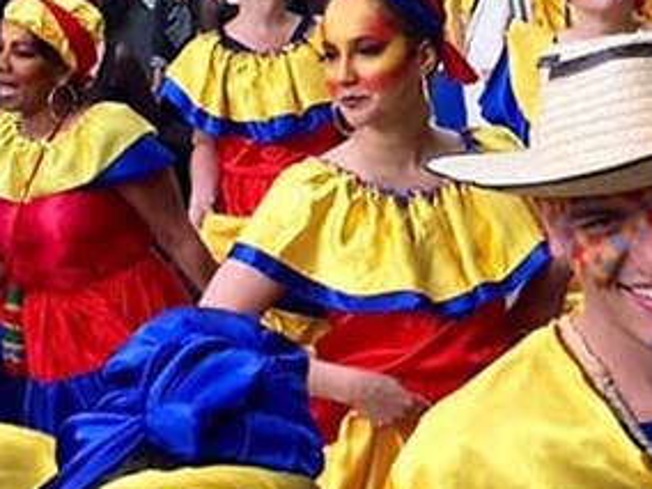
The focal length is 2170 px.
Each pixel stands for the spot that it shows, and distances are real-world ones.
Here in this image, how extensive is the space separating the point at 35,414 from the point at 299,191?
7.26 ft

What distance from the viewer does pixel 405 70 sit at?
5.14 m

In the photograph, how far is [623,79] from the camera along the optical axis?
10.4 feet

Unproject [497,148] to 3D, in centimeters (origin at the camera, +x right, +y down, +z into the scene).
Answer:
(41, -23, 518)

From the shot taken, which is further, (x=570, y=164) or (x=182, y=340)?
(x=570, y=164)

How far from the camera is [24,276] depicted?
6.73 meters

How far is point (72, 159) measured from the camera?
21.4ft

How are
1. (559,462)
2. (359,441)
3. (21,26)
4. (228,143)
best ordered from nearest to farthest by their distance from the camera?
(559,462)
(359,441)
(21,26)
(228,143)

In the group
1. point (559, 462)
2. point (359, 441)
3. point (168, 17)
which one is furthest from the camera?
point (168, 17)

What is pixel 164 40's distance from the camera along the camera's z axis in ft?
34.7

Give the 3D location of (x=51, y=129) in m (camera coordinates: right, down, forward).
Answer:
(-0.85, -0.36, 6.69)

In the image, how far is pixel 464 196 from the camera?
5.09m

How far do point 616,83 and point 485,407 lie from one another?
51 centimetres

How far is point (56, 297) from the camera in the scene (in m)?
6.68

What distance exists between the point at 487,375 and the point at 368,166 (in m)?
1.96

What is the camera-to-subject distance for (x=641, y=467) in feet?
10.1

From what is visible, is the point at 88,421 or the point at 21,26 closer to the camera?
the point at 88,421

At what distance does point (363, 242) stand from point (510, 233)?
34 centimetres

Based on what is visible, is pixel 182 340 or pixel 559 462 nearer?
pixel 182 340

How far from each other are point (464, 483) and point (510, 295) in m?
1.94

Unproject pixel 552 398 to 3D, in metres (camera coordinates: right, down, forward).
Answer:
(0.33, 0.22, 3.14)

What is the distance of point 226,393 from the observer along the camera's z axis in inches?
93.3

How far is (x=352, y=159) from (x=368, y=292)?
0.38m
